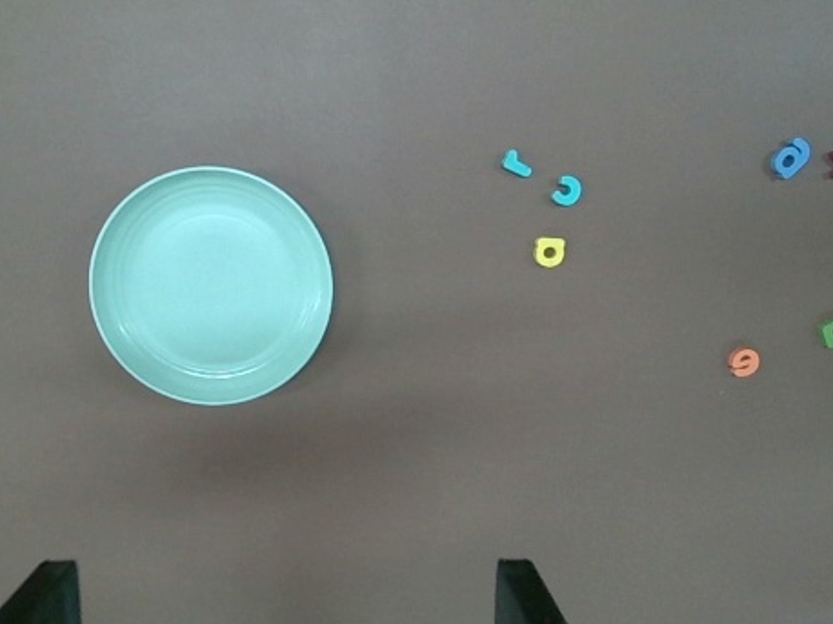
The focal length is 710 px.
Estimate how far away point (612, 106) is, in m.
0.59
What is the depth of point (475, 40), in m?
0.58
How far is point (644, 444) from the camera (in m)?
0.65
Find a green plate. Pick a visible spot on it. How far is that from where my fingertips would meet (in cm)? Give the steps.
Where the fingertips would meet: at (290, 574), depth ≈ 16.4 cm
Green plate: at (210, 262), depth ≈ 59.4 cm
Forward = object depth − fingertip depth = 59.4 − 16.4 = 43.0 cm
Right of the fingertips ≈ -9.5 cm
Down from the fingertips ≈ -10.0 cm
Straight-line distance = √(forward² + right² + down²) = √(43.0² + (-9.5)² + (-10.0)²) = 45.2 cm
